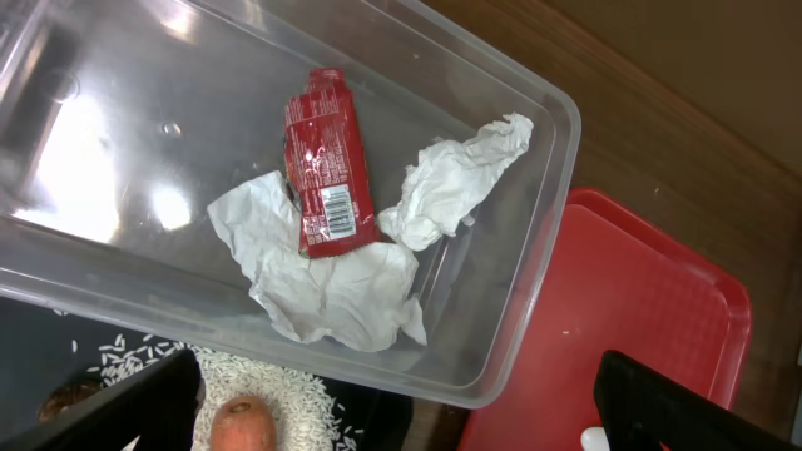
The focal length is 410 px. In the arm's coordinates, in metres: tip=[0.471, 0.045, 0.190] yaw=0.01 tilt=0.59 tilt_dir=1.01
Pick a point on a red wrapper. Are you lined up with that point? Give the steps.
Red wrapper: at (323, 152)
Where the gripper would land: (308, 290)
Offset right in the image ≈ 0.008 m
Offset up in the image ≈ 0.084 m
Image right, in the arm's axes = (cos(yaw), sin(yaw)) = (cos(0.01), sin(0.01)) = (1.000, 0.010)
Image up, in the arm's axes = (-sin(yaw), cos(yaw)) = (-0.010, 1.000)
Move = offset right × image right + offset up × image up = 0.008 × (1.000, 0.010) + 0.084 × (-0.010, 1.000) = (0.007, 0.084) m
Goal = tip + move = (0.471, 0.045) + (0.007, 0.084) = (0.478, 0.129) m
Distance to move = √(0.007² + 0.084²) = 0.084 m
Lined up (within 0.02 m)? 0.084 ≥ 0.02, so no
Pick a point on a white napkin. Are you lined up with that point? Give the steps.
White napkin: at (335, 296)
Where the gripper would land: (308, 290)
Offset right in the image ≈ 0.018 m
Offset up in the image ≈ -0.005 m
Image right, in the arm's axes = (cos(yaw), sin(yaw)) = (cos(0.01), sin(0.01)) = (1.000, 0.010)
Image up, in the arm's axes = (-sin(yaw), cos(yaw)) = (-0.010, 1.000)
Move = offset right × image right + offset up × image up = 0.018 × (1.000, 0.010) + (-0.005) × (-0.010, 1.000) = (0.018, -0.005) m
Goal = tip + move = (0.471, 0.045) + (0.018, -0.005) = (0.489, 0.040) m
Distance to move = √(0.018² + (-0.005)²) = 0.019 m
Lined up (within 0.02 m)? 0.019 < 0.02, so yes
